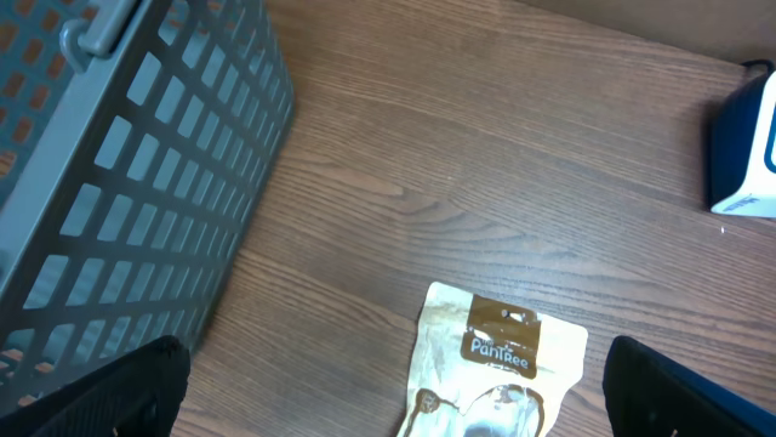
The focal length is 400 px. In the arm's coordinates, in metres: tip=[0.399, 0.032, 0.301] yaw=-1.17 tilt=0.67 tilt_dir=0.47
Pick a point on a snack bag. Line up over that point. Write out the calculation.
Snack bag: at (500, 353)
Going straight down, the gripper lands at: (404, 316)
Offset right in the picture: about 0.089 m
Offset up in the picture: about -0.032 m
Picture right, in the arm's axes = (cos(yaw), sin(yaw)) = (cos(-1.17), sin(-1.17)) = (0.390, -0.921)
Picture up, in the arm's axes = (-sin(yaw), cos(yaw)) = (0.921, 0.390)
Move = offset right * picture right + offset up * picture up = 0.089 * (0.390, -0.921) + (-0.032) * (0.921, 0.390) = (0.005, -0.094) m
New position = tip + move = (0.399, 0.032) + (0.005, -0.094) = (0.404, -0.062) m
Distance to move = sqrt(0.005^2 + (-0.094)^2) = 0.094 m
Already lined up (within 0.02 m)? 0.094 >= 0.02, so no
